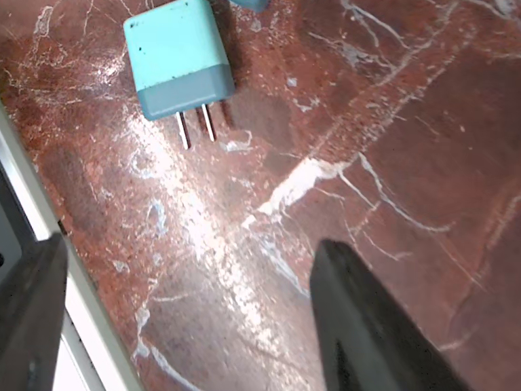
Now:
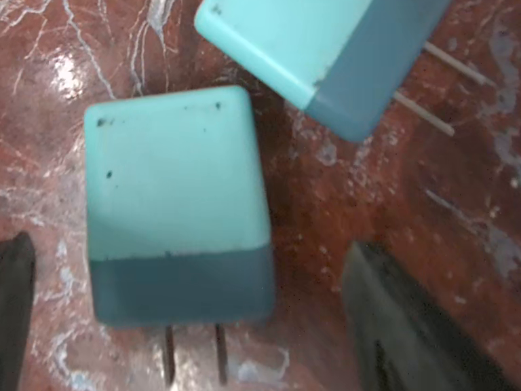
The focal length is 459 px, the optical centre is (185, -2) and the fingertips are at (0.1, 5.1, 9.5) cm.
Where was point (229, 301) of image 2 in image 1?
[207, 91]
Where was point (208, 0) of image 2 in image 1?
out of view
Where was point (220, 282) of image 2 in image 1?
[200, 83]
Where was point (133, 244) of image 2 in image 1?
[156, 77]
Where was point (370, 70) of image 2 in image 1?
out of view
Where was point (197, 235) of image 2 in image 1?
[186, 65]
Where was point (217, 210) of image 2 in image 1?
[194, 52]
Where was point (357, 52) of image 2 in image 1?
out of view
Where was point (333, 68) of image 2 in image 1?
out of view
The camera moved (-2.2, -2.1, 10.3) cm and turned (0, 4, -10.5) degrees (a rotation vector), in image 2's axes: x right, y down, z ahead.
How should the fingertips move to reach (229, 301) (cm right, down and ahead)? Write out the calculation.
Same point in image 1: (207, 91)
Lens distortion: small
Without the rotation = (207, 91) rotated by (0, -4, 10.5) degrees = (158, 91)
Parallax in y = 91 − 301 = -210 px
Pixels from centre = 91 − (-2) = 93 px
Depth = (focal length × move down − pixels from centre × move ahead) ÷ parallax = (459 × (-2.1) − 93 × 10.3) ÷ (-210) = (-963.9 − 957.9) ÷ (-210) = -1921.8 ÷ (-210) = 9.2 cm
Right of the camera ≈ 0.9 cm
Down from the camera ≈ 5.6 cm
Offset = (right, down, depth) − fingertips = (0.9, 5.6, 9.2) − (0.1, 5.1, 9.5) = (0.8, 0.5, -0.3) cm
If I closed now, would that point be between the fingertips? yes
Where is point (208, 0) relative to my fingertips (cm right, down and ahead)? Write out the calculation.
Same point in image 1: out of view, so can't triangulate
Depth by eye ≈ 10.8 cm
Right of the camera = (x − centre x) × depth ÷ focal length = (208 − 185) × 10.8 ÷ 459 = 0.5 cm
Down from the camera = (y − centre y) × depth ÷ focal length = (0 − (-2)) × 10.8 ÷ 459 = 0.0 cm
Offset = (right, down, depth) − fingertips = (0.5, 0.0, 10.8) − (0.1, 5.1, 9.5) = (0.4, -5.1, 1.3) cm
If I closed now, would that point be between the fingertips? no
